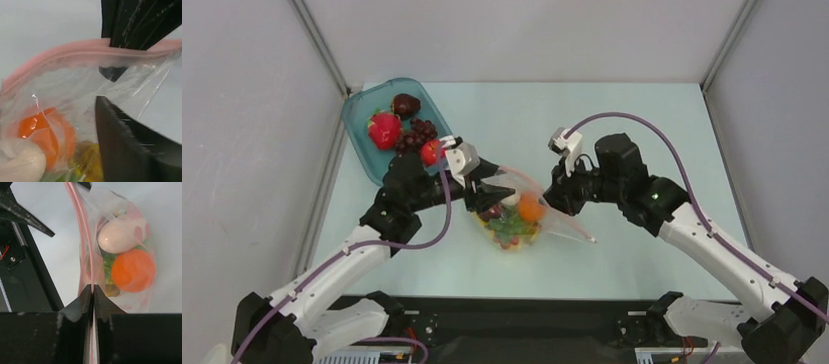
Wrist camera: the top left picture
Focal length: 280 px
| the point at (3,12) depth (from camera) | 557 mm |
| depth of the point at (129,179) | 94 mm |
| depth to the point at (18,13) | 560 mm |
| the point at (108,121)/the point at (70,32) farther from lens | The point at (70,32) |
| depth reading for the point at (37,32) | 535 mm |
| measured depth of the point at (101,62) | 203 mm |
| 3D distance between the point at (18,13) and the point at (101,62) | 415 mm |
